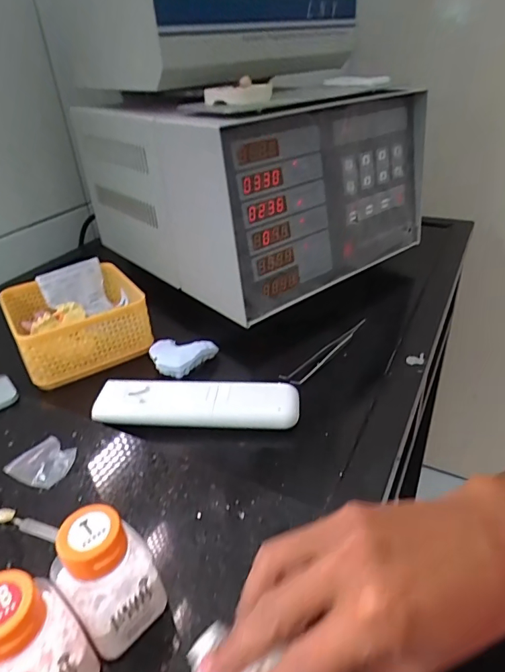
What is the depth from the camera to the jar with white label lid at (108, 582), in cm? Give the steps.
Edges: (68, 516), (143, 633)
Real size across the line of sight ≈ 7.1 cm
Size in pixels = √((143 - 68)² + (633 - 516)²) = 139 px
Focal length ≈ 450 px
Depth = focal length × real size / size in pixels = 450 × 7.1 / 139 = 23.0 cm
